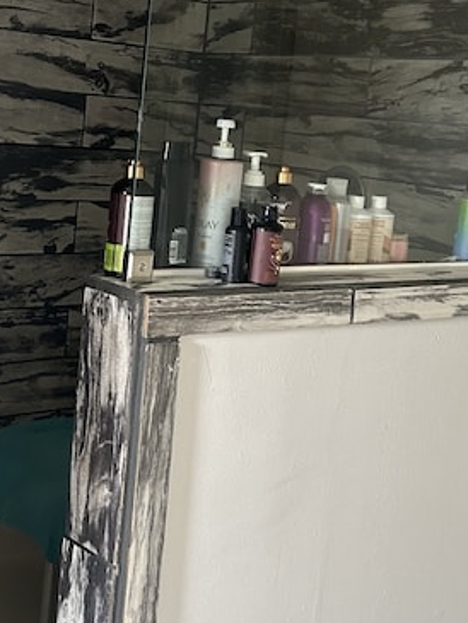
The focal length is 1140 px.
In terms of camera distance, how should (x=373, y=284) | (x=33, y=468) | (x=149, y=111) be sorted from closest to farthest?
1. (x=149, y=111)
2. (x=373, y=284)
3. (x=33, y=468)

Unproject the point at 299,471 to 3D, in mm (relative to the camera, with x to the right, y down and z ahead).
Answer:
(101, 250, 1856)

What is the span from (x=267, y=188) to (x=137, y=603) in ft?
2.10

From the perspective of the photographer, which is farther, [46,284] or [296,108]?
[46,284]

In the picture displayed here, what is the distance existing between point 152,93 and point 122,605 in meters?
0.72

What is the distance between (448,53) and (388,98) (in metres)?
0.18

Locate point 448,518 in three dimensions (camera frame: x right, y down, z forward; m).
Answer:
(0.38, 0.37, 2.17)

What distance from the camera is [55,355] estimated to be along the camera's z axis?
306cm

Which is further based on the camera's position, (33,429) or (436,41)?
(33,429)

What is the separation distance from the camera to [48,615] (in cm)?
242

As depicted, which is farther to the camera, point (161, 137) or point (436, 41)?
point (436, 41)

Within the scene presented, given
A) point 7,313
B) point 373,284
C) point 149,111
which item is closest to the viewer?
point 149,111

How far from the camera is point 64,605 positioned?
1.72m

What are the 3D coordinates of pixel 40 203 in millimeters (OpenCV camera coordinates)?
(-502, -278, 2920)

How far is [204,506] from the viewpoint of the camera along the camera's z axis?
1.72 m

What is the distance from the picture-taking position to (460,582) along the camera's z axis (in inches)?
87.8

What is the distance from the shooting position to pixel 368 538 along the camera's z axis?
202 centimetres

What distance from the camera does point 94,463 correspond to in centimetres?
164

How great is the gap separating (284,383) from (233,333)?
0.15 m

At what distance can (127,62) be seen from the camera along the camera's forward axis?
3014 millimetres

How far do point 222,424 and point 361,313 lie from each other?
0.32 meters

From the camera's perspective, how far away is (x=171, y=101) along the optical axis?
1616 mm

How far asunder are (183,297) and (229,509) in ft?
1.17
